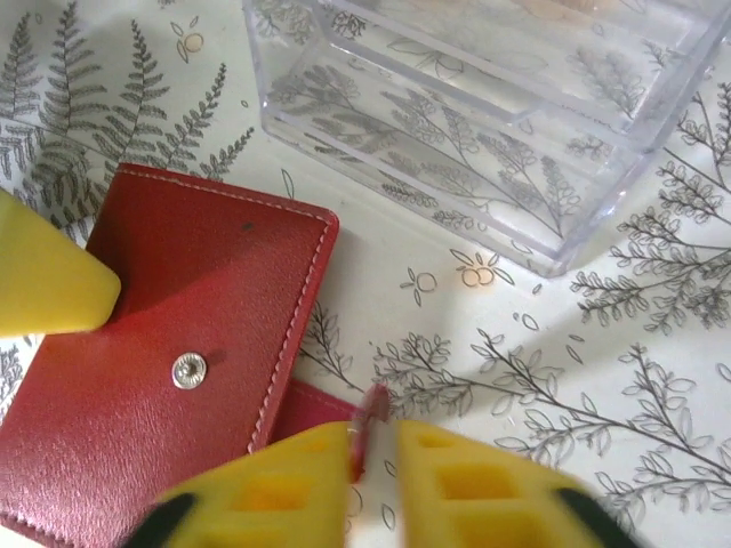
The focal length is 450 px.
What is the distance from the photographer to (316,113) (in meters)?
0.145

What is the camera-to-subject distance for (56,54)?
16.6 cm

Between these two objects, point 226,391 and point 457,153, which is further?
point 457,153

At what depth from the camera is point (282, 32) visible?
154 mm

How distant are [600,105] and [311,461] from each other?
0.129m

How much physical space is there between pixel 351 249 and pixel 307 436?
0.213ft

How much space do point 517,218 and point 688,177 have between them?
4.9 centimetres

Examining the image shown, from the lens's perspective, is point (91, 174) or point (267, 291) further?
point (91, 174)

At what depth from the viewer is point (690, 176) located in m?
0.126

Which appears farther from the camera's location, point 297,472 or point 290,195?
point 290,195

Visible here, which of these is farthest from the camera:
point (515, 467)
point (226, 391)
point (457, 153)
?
point (457, 153)

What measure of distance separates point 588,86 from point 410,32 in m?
0.059

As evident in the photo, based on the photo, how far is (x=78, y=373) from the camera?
0.401ft

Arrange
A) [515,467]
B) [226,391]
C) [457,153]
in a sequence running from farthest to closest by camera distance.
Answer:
[457,153]
[226,391]
[515,467]

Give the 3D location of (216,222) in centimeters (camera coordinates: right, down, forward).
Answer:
(-4.3, -1.5, 12.5)

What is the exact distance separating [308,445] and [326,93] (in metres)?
0.113

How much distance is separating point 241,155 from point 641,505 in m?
0.152

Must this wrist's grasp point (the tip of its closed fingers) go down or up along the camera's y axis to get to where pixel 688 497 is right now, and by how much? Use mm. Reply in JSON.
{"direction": "down", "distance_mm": 20}

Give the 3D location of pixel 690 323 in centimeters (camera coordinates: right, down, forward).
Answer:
(8.6, 1.3, 11.8)

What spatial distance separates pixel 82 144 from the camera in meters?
0.157

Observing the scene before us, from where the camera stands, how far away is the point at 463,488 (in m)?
0.071

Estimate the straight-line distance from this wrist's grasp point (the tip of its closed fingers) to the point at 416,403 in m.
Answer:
0.033

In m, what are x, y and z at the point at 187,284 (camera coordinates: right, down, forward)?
(-0.049, 0.003, 0.122)

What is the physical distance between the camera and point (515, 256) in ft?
0.417

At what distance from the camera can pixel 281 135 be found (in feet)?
0.477

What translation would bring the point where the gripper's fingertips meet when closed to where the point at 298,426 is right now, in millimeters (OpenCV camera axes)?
(-21, 7, 30)

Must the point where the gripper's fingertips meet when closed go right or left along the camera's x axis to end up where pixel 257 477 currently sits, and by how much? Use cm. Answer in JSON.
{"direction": "left", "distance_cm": 1.9}
